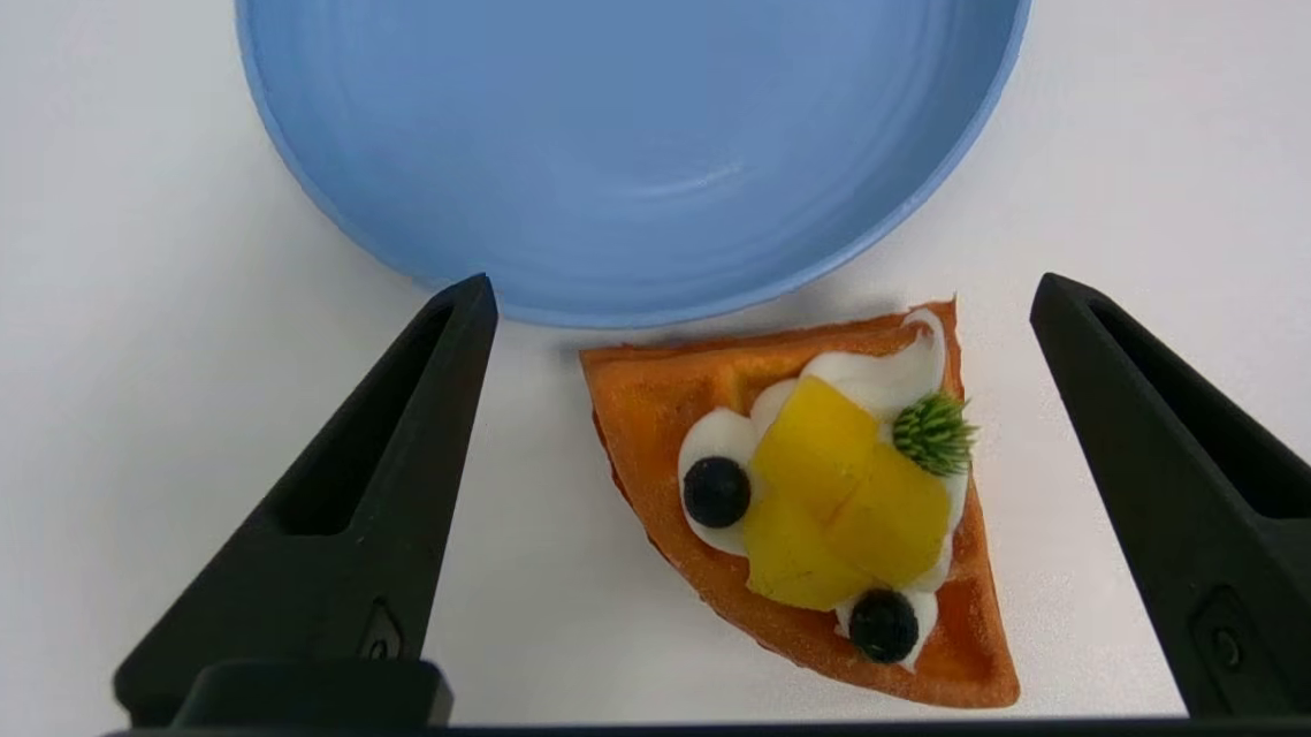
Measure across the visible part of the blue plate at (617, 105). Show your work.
Physical size ≈ 17.5 cm
Opposite edges: (263, 117), (985, 117)
Size in pixels = 985 − 263 = 722 px
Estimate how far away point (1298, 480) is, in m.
0.08
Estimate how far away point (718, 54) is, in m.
0.20
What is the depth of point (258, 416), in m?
0.20
